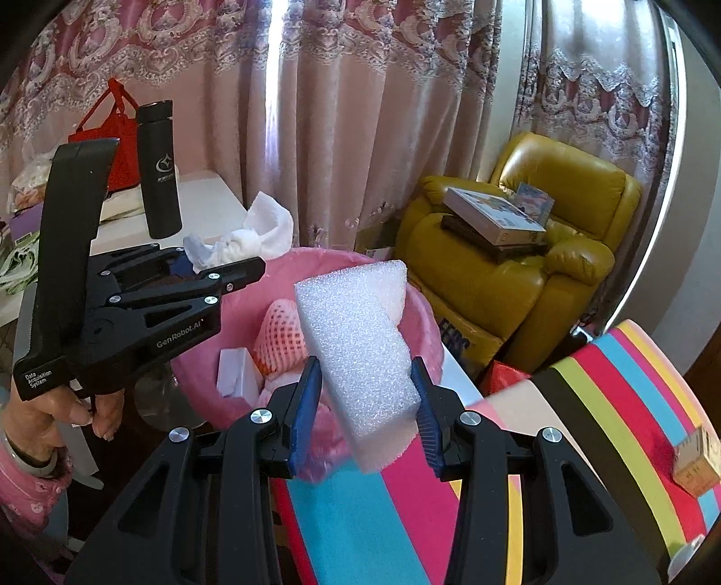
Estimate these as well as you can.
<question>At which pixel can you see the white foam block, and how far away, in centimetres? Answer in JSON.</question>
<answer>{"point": [361, 355], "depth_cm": 10.7}</answer>
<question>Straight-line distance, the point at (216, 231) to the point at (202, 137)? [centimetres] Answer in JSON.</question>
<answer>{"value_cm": 64.8}</answer>
